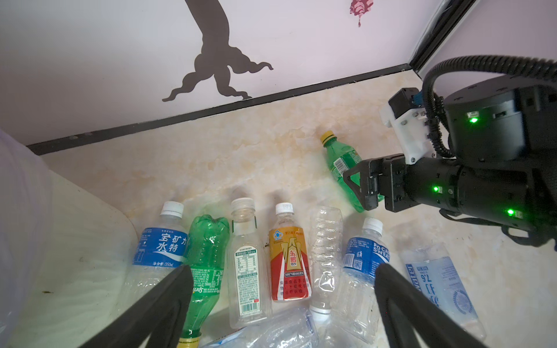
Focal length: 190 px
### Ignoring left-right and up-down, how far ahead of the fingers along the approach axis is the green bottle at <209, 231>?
157 mm along the approach axis.

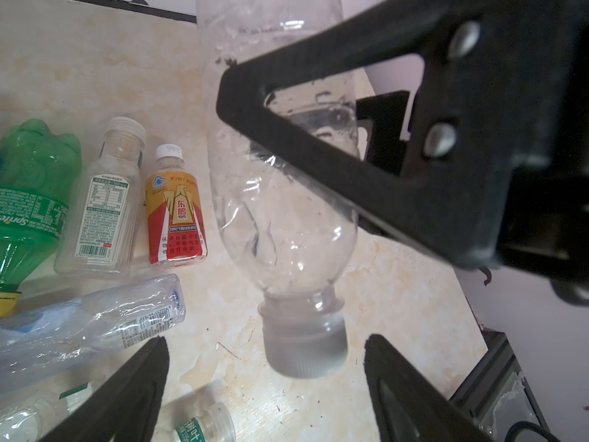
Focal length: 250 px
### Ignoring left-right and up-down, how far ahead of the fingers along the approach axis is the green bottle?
109 mm along the approach axis.

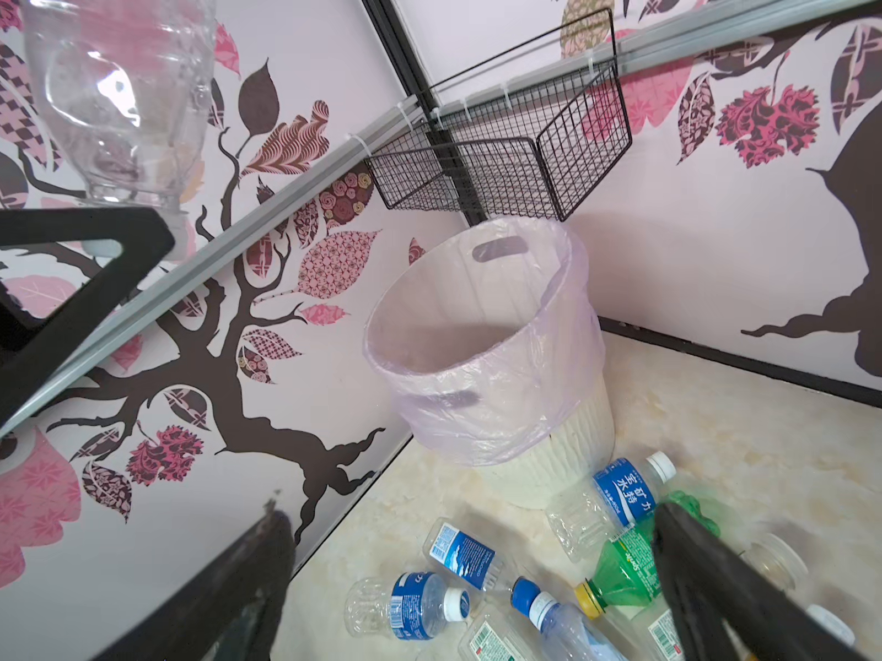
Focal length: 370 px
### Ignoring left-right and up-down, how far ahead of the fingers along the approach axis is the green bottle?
156 mm along the approach axis.

